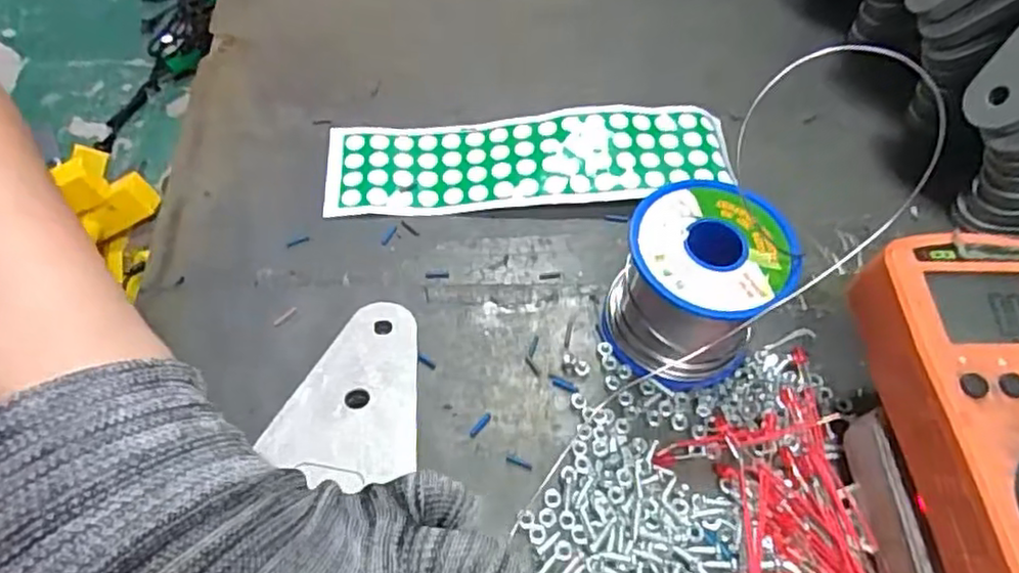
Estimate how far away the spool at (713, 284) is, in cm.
29.5
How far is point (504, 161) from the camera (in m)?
0.358
